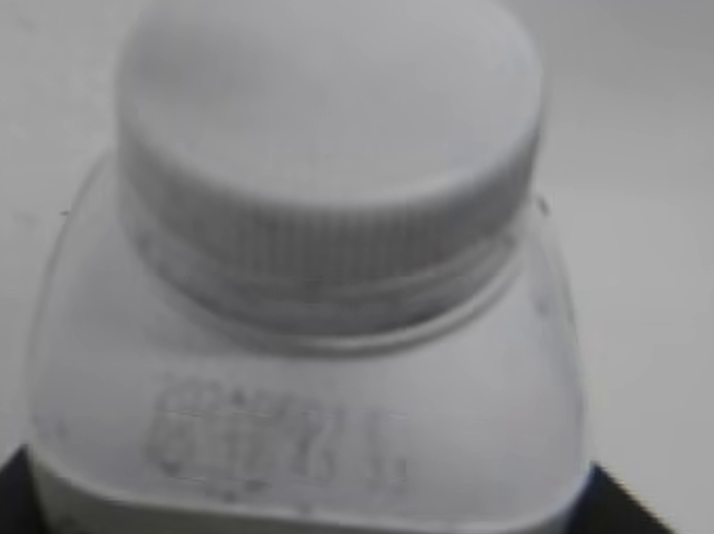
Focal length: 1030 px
Would the white cap near (329, 112) have a smaller row number than the bottle near (310, 451) in an image array where row 0 is the top? -> yes
Reading the image line by line, starting at the top like a page of text, which of the bottle near (310, 451) or the white cap near (329, 112) comes earlier? -> the white cap
